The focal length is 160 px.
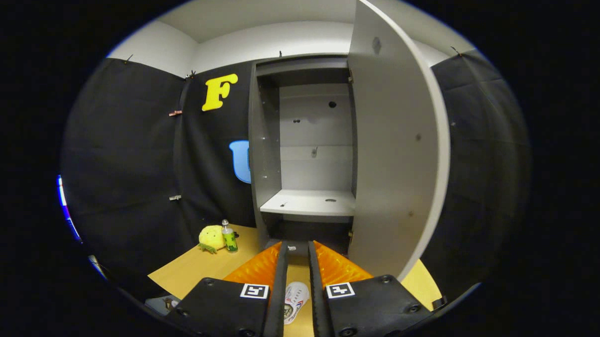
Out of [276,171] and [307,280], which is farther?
[276,171]

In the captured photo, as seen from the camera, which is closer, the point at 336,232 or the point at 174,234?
the point at 336,232

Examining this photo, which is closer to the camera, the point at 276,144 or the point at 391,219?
the point at 391,219

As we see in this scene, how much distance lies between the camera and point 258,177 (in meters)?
0.52

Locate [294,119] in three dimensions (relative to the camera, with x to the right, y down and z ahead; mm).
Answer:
(-24, -262, 726)

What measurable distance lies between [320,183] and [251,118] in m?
0.44

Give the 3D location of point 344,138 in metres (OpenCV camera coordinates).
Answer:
(0.196, -0.152, 0.692)

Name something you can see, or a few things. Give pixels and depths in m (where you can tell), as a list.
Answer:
- pale shelf (309, 203): 0.549 m
- white shoe (295, 301)
- yellow wooden table (195, 272): 0.434 m
- small green bottle (229, 237): 0.611 m
- shoe cabinet (264, 152): 0.562 m

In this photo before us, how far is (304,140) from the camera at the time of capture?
0.73 meters

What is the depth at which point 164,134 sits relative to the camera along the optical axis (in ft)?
2.47

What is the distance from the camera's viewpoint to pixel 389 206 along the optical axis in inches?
9.87

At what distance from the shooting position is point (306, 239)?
1.930 ft

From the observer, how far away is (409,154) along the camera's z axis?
195 mm

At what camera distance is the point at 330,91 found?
68.1cm

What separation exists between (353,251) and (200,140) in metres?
1.05

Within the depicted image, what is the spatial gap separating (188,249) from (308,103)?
51.72 inches

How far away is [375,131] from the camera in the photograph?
0.30 meters

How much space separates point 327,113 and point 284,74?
28.9 centimetres
